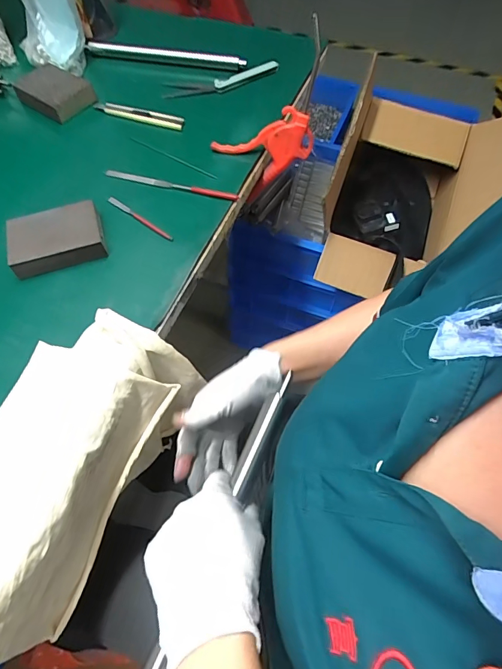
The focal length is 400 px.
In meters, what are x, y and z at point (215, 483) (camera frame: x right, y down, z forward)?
(-0.027, 0.115, 0.310)

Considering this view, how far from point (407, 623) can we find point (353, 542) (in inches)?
1.61

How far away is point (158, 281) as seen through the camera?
1.380 ft

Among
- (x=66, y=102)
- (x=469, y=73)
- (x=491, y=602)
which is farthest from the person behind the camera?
(x=469, y=73)

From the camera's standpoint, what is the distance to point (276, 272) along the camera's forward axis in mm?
836

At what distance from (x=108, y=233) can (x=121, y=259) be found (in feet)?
0.132

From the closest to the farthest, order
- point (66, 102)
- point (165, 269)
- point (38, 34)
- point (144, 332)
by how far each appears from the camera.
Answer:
point (144, 332), point (165, 269), point (66, 102), point (38, 34)

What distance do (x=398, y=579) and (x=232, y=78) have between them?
0.652m

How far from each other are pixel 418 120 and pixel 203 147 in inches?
18.04

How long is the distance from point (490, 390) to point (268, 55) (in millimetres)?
722

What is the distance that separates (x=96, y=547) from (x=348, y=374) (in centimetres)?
29.7

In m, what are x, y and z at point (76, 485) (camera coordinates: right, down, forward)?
(-0.144, 0.124, 0.327)

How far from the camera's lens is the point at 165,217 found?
1.549 feet

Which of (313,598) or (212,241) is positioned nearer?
(313,598)

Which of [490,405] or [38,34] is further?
[38,34]

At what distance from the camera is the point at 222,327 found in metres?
1.260

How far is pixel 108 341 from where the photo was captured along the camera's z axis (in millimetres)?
373

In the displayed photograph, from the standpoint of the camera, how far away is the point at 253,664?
233 mm

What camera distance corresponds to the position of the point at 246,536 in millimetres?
288

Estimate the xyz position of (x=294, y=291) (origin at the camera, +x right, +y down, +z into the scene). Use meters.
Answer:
(0.094, -0.095, 0.872)

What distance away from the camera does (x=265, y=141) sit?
50.1cm

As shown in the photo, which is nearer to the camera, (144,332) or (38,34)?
(144,332)

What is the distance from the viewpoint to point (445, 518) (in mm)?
170
